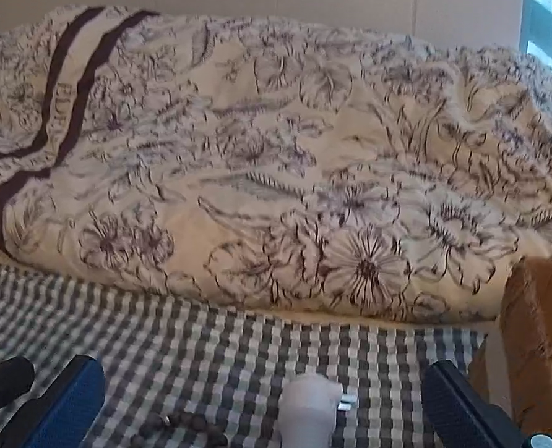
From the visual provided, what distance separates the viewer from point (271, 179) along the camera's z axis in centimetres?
43.8

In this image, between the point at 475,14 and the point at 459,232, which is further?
the point at 475,14

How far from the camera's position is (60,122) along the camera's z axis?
631mm

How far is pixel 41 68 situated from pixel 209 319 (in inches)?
26.01

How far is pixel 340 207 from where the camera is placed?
39.9 centimetres

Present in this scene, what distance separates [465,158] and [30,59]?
0.84 m

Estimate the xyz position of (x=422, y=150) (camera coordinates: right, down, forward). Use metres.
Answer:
(0.200, -0.102, 0.491)

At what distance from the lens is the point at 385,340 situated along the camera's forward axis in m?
0.34

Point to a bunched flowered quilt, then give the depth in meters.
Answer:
(296, 181), 0.437 meters

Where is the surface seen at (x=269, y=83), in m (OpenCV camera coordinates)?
(-0.010, -0.233, 0.602)

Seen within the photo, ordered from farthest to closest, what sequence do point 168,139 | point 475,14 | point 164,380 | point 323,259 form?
point 475,14, point 168,139, point 323,259, point 164,380

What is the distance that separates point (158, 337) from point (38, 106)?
23.56 inches

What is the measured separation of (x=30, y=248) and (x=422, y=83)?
1.948 ft

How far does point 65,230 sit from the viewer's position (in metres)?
0.40

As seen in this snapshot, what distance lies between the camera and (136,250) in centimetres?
38.6

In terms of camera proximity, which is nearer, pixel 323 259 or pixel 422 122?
pixel 323 259

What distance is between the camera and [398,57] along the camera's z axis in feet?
1.88

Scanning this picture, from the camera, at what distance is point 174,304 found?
0.38 m
